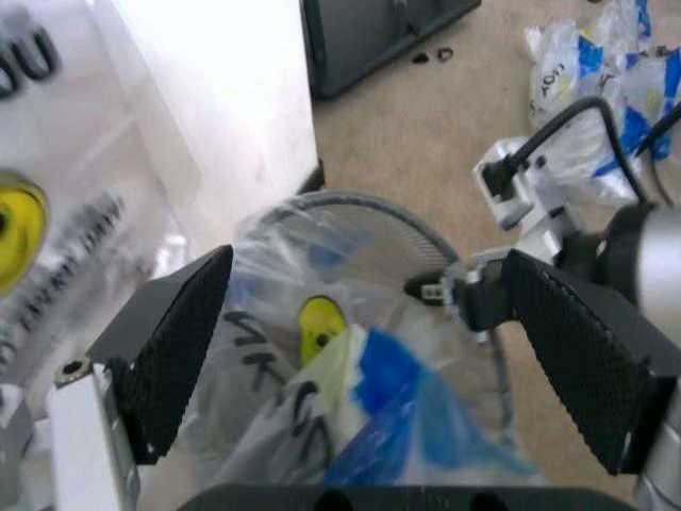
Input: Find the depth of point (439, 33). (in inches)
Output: 45.1 in from the camera.
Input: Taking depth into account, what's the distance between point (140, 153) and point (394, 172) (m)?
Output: I'd say 0.574 m.
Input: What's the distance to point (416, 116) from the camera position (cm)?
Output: 94.3 cm, roughly.
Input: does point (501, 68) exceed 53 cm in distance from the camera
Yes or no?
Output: yes
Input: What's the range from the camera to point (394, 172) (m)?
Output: Roughly 0.845 m from the viewpoint.
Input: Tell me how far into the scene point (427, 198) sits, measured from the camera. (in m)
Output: It's roughly 0.789 m from the lens.
